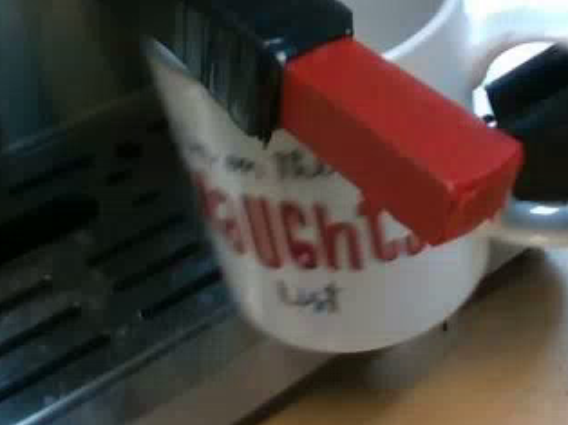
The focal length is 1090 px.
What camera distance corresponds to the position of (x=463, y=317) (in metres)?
0.436

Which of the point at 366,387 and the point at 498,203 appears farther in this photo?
the point at 366,387

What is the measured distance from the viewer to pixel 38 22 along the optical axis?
15.12 inches

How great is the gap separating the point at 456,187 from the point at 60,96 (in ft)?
0.805

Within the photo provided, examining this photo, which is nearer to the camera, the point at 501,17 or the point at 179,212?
the point at 501,17

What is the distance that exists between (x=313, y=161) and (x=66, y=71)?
0.572 ft

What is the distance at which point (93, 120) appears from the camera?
1.389ft

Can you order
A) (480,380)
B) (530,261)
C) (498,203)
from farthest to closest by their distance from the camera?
(530,261), (480,380), (498,203)

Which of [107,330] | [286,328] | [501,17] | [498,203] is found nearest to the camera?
[498,203]

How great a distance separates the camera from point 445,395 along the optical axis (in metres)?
0.405

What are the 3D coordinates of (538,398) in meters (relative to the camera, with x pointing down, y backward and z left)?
(0.069, -0.405, -0.094)

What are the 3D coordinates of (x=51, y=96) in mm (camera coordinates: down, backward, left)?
(-42, -405, 85)

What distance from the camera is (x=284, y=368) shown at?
14.46 inches

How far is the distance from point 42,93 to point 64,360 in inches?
4.45

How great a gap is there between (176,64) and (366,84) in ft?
0.189

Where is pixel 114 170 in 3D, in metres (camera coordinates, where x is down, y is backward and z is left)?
(-0.015, -0.404, 0.062)

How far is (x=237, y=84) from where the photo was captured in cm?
22.2

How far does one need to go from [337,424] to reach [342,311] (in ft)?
0.344

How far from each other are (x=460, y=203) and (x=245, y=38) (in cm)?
5.6

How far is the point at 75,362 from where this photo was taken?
332mm

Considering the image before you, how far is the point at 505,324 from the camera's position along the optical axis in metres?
0.434

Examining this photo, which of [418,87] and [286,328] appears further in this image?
[286,328]

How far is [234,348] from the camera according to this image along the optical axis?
0.348 meters
